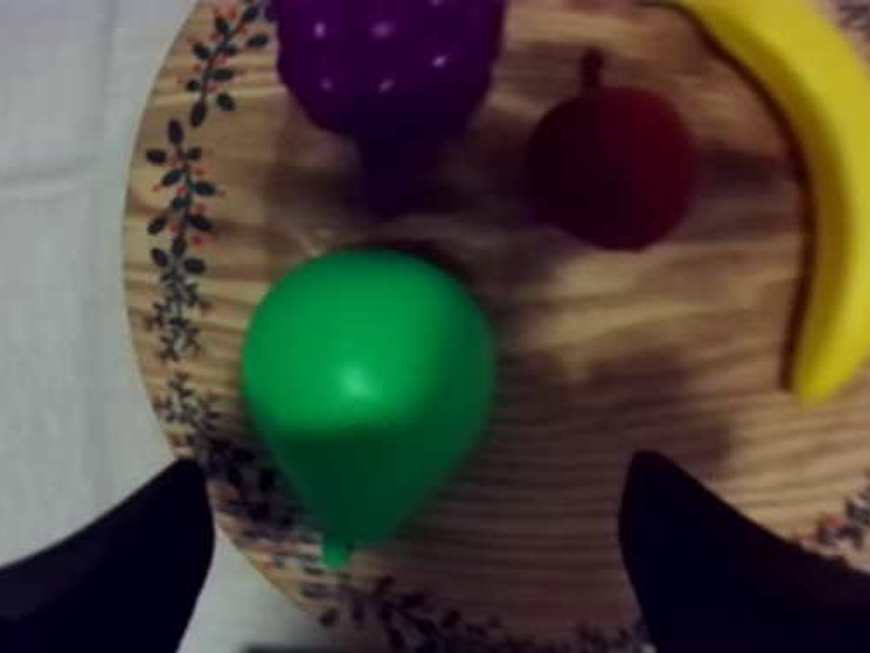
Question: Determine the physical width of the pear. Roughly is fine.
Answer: 0.06 meters, roughly.

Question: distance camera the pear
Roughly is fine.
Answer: Close to 0.14 meters.

